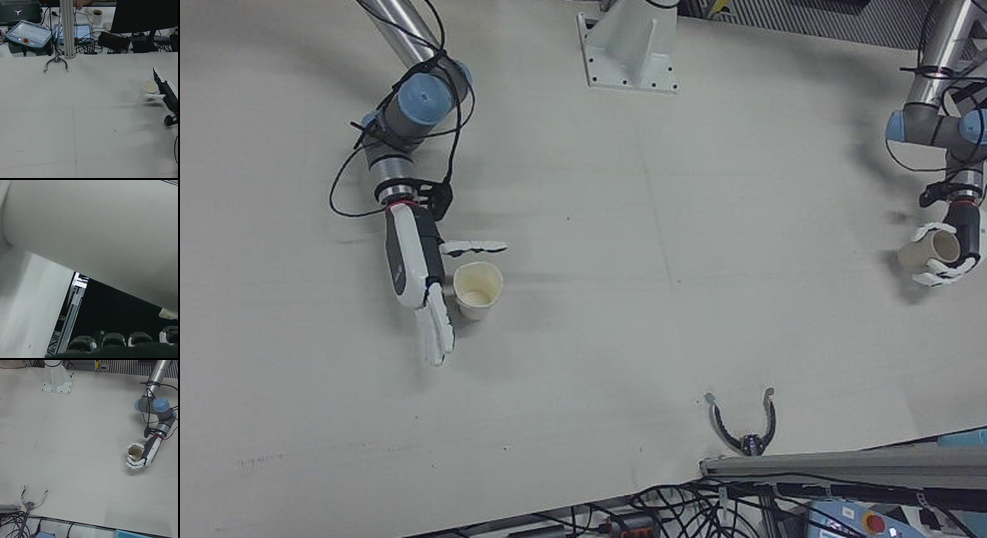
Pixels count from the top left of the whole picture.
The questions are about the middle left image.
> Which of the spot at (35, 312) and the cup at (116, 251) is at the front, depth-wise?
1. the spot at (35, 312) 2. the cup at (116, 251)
2
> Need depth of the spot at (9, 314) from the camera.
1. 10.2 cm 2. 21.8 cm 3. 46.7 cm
2
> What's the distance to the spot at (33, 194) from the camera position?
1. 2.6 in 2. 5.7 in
2
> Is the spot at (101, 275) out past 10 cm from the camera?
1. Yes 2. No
1
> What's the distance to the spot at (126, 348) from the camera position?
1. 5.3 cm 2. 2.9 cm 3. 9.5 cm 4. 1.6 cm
3
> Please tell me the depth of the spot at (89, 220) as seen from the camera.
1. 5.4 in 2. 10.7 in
1
